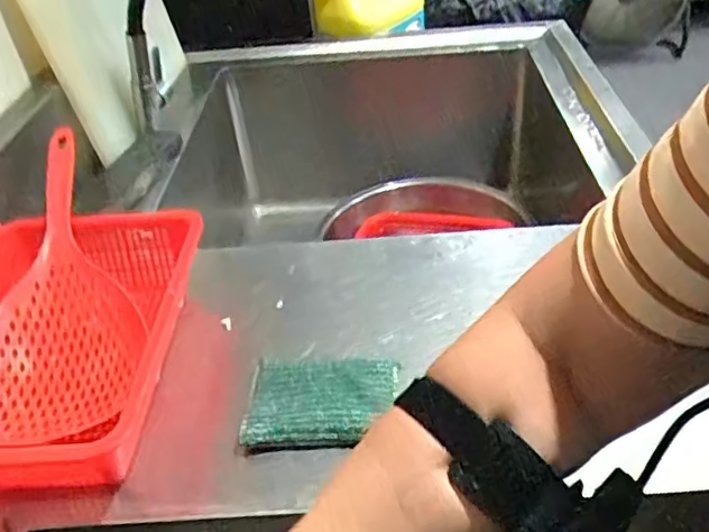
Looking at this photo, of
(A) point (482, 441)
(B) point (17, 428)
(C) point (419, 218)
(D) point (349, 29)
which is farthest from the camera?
(D) point (349, 29)

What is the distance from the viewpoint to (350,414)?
47.8 cm

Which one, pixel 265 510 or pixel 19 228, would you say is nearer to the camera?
pixel 265 510

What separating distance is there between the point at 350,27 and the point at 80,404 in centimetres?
100.4

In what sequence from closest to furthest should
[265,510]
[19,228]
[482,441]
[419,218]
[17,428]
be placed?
[482,441] < [265,510] < [17,428] < [19,228] < [419,218]

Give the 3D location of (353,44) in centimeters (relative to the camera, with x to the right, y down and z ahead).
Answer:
(-0.1, -41.0, 120.0)

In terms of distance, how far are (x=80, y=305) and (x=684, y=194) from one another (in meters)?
0.502

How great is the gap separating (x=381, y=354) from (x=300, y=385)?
0.275 ft

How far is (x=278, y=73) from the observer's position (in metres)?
1.156

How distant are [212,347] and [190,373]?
3.0 centimetres

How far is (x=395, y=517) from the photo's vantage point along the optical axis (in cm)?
27.9

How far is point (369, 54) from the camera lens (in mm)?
1167

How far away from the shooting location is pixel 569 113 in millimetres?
1022

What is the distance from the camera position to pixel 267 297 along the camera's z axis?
2.053ft

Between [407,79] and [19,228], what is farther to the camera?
[407,79]

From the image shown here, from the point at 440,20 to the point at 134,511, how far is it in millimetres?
1298

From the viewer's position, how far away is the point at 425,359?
550 mm

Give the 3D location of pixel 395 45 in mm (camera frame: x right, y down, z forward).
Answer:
(77, -414, 1216)

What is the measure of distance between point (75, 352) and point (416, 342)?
0.291m

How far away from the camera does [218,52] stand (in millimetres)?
1147

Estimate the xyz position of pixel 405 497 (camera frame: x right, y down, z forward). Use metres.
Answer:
(0.022, 0.100, 0.280)

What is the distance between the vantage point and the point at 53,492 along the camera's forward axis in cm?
46.4

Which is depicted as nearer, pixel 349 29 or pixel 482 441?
pixel 482 441
